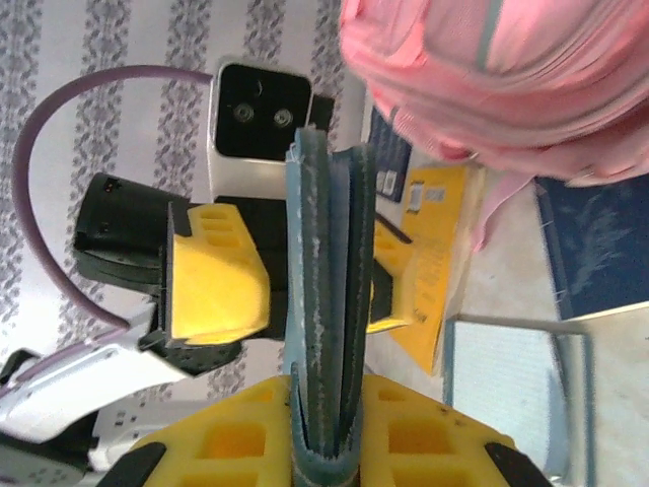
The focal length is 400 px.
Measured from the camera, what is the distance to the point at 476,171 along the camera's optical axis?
0.37 m

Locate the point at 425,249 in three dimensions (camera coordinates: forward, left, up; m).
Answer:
(0.439, -0.111, -0.001)

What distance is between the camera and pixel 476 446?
61 millimetres

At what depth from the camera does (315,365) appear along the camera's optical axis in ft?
0.20

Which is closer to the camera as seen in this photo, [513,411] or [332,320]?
[332,320]

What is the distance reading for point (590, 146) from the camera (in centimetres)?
17.6

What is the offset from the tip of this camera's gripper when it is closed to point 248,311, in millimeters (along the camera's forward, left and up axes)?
(22, 22, 17)

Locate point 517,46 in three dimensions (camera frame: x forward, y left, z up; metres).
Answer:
(0.178, -0.087, 0.091)

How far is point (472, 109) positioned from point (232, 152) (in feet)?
0.45

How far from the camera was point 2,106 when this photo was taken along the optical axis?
66.9 cm

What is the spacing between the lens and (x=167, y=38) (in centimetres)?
72.6

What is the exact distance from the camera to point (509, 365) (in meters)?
0.30

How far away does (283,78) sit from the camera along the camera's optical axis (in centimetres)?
18.0

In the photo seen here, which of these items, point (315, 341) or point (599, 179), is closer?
point (315, 341)

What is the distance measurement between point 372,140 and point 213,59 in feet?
1.15

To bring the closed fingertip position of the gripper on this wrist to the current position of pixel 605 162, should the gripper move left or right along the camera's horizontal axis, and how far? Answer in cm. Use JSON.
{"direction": "right", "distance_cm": 12.0}

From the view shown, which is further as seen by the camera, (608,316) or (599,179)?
(608,316)

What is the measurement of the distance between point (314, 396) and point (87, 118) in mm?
807

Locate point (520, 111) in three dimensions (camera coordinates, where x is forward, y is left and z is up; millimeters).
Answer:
(198, -98, 68)

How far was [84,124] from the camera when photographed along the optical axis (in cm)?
70.1

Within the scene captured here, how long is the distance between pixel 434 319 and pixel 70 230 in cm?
65.0

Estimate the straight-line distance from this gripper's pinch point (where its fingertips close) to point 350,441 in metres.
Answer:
0.03

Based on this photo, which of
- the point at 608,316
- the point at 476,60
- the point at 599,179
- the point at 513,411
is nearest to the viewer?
the point at 599,179

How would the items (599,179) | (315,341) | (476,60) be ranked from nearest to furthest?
(315,341), (599,179), (476,60)

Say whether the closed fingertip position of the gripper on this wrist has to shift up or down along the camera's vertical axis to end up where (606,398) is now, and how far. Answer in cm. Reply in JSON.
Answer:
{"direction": "down", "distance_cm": 5.4}

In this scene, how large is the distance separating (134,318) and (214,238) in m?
0.24

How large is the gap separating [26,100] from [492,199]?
764 millimetres
